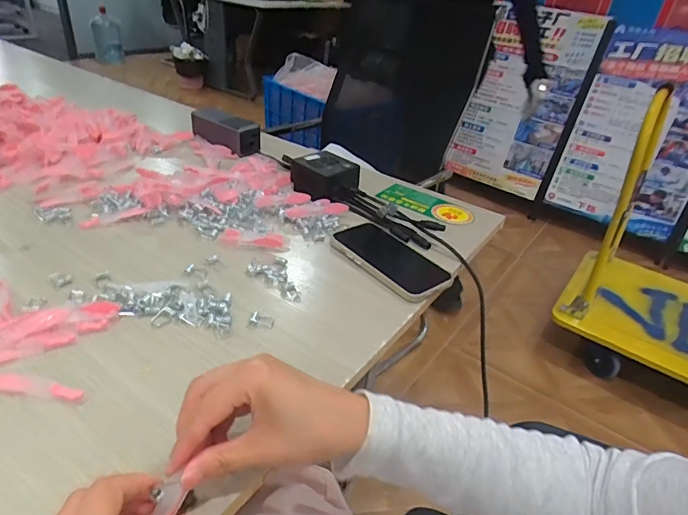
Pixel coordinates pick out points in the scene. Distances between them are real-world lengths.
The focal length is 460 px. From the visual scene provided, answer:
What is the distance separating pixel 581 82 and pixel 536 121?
0.27 m

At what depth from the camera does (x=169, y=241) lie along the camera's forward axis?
532mm

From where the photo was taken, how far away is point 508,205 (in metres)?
2.27

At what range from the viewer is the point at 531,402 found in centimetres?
127.6

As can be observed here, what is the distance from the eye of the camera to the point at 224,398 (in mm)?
267

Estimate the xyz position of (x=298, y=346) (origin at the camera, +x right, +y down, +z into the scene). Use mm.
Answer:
(-42, 81, 411)

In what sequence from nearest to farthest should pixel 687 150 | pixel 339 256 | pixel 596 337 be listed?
pixel 339 256 < pixel 596 337 < pixel 687 150

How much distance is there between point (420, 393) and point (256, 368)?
1.05 meters

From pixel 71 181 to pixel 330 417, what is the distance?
55.0 centimetres

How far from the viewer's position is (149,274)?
0.48 m

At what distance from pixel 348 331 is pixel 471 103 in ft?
7.29

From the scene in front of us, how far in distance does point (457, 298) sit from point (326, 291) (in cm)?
113.0

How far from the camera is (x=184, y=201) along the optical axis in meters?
0.58

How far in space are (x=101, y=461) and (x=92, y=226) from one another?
326 mm

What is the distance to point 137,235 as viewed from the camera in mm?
538

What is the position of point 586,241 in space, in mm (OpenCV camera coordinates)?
(1126, -72, 2112)

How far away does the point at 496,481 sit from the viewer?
294mm

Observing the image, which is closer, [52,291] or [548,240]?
[52,291]

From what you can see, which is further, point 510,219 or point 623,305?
point 510,219

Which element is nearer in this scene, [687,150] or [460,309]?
[460,309]

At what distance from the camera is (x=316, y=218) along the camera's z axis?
1.946ft

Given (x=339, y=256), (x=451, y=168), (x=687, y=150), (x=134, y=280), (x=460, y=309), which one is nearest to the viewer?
(x=134, y=280)

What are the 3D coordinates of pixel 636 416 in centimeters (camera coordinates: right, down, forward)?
(80.4, 43.6, 125.1)
